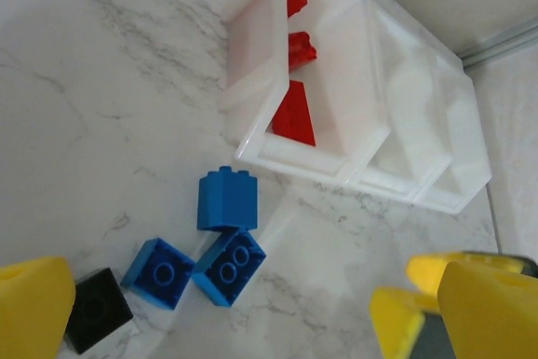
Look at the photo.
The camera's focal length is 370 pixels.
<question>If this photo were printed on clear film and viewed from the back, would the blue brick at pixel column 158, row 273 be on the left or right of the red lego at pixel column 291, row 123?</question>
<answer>Right</answer>
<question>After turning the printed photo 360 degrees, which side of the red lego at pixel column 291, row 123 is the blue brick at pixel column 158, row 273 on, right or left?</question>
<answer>Left</answer>
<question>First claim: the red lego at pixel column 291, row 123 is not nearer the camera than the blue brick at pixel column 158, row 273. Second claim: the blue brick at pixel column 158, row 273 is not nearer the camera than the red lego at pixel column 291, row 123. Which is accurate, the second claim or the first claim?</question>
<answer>The first claim</answer>
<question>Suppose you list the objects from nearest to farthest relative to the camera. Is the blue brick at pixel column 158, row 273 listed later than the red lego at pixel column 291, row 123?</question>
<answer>No</answer>
